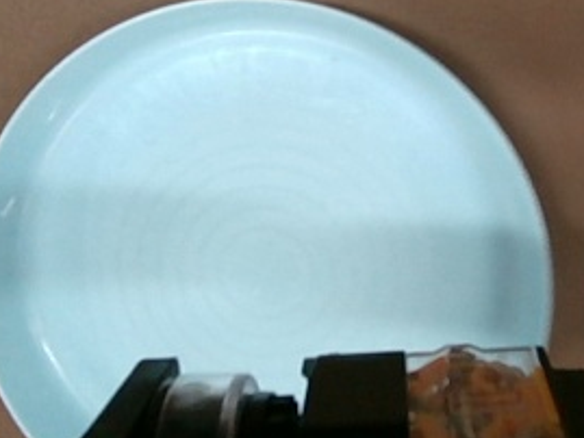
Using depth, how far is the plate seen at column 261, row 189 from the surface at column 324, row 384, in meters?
0.139
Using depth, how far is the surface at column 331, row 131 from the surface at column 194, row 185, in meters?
0.049
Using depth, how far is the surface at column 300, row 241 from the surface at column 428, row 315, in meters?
0.048
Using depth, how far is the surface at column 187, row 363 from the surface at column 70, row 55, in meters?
0.108
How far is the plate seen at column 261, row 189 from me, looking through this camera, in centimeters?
27.7
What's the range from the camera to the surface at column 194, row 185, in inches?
11.1
